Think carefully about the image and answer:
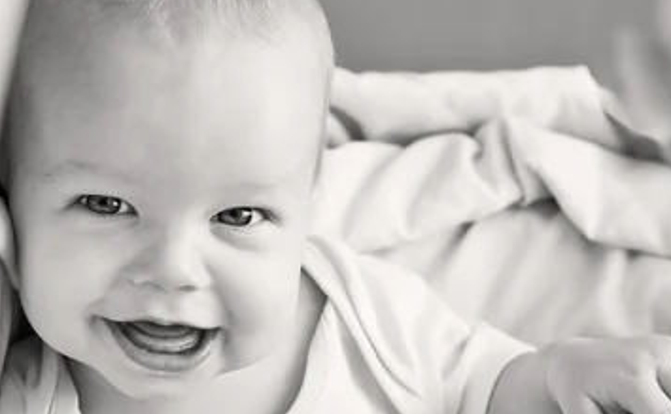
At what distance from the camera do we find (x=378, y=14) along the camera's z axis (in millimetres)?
1032

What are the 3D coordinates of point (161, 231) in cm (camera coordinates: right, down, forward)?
(-8, 1, 62)

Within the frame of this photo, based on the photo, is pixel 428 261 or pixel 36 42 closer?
pixel 36 42

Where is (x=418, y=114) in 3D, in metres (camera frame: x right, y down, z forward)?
(0.06, -0.07, 1.02)

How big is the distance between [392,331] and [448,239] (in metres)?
0.17

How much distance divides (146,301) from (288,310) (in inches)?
3.4

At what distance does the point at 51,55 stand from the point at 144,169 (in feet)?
0.23

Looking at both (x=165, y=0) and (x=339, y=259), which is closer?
(x=165, y=0)

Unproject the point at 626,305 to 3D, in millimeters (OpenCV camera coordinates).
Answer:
(195, 66, 898)

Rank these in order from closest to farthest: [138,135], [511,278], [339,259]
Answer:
[138,135]
[339,259]
[511,278]

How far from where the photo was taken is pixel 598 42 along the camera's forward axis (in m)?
0.54

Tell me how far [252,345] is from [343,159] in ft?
0.99

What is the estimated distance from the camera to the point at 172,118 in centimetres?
61

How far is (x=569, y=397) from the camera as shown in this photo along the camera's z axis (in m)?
0.71

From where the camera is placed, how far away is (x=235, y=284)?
648mm

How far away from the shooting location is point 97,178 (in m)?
0.62

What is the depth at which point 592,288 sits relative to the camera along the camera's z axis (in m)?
0.91

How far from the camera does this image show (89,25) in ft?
2.04

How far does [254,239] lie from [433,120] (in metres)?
0.39

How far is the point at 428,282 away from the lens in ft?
3.01

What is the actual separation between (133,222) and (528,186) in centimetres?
38

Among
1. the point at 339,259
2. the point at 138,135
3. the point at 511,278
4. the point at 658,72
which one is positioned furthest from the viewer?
the point at 511,278
